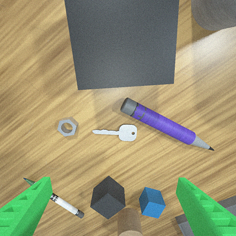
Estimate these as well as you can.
Along the gripper's pointing direction, the pen at (61, 202) lies ahead of the fingertips by 2.8 inches.
The approach-axis offset between the TCP and the nut is 2.9 inches.
To center the nut on the tool axis, the gripper moves 2.3 inches to the left and 0.3 inches up.
Aligning the TCP with the cylinder requires a shift to the right.
Seen from the wrist camera, the block at (108, 197) sits off the gripper axis vertically, at 2.6 inches down.
Your fingertips get to the marker at (161, 123) if you move the hand 2.0 inches to the right, 0.8 inches up and 2.5 inches forward.
The camera sees the key at a depth of 6.6 inches.
The approach depth from the fingertips to the cube at (123, 42) is about 0.7 inches.
